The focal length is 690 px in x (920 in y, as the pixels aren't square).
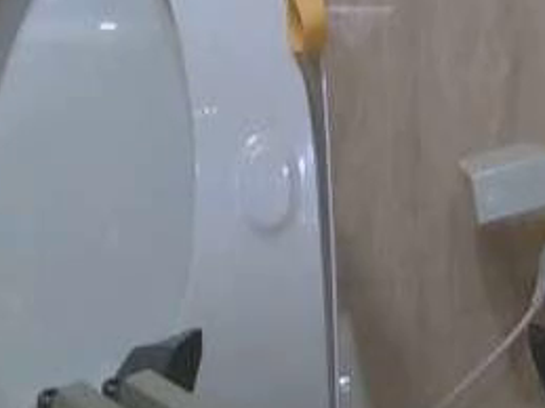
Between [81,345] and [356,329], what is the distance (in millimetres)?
354

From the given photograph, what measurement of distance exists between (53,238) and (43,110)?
0.237ft

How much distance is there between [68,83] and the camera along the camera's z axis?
1.709 ft

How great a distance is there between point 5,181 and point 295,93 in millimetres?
231

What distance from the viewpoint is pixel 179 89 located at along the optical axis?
50.9cm

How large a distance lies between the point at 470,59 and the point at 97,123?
42.3cm

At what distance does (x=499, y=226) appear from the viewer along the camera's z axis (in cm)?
74.4

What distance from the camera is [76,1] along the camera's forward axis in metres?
0.52

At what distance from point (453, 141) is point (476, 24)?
103 millimetres

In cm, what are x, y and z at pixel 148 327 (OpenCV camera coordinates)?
(-8.7, 6.5, 50.5)

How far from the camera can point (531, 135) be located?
735 mm

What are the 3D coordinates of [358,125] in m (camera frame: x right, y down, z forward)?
(0.100, -0.068, 0.762)

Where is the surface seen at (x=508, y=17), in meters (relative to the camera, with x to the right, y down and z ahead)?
(0.267, -0.158, 0.733)

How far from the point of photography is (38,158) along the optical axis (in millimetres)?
520

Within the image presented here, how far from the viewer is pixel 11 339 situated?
20.24 inches

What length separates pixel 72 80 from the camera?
20.51 inches

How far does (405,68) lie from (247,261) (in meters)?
0.40

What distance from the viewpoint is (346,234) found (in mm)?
774
